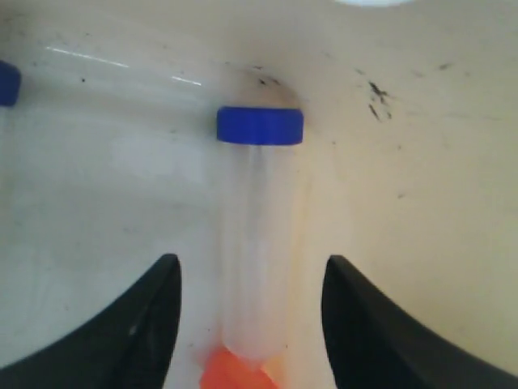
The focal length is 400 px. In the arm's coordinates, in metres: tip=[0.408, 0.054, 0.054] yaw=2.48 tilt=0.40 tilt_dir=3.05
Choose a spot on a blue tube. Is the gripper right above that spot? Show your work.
Blue tube: at (259, 203)
Spot straight below the gripper: (211, 234)
Offset right in the image ≈ 0.021 m
Offset up in the image ≈ 0.012 m
Image right, in the arm's axes = (cos(yaw), sin(yaw)) = (cos(2.48), sin(2.48)) = (-0.789, 0.614)
Image up, in the arm's axes = (-sin(yaw), cos(yaw)) = (-0.614, -0.789)
Move = offset right * image right + offset up * image up = 0.021 * (-0.789, 0.614) + 0.012 * (-0.614, -0.789) = (-0.024, 0.003) m
Target = tip + move = (0.408, 0.054) + (-0.024, 0.003) = (0.384, 0.057) m
Distance to move = sqrt((-0.024)^2 + 0.003^2) = 0.024 m
Lined up (within 0.02 m)? 0.024 >= 0.02, so no
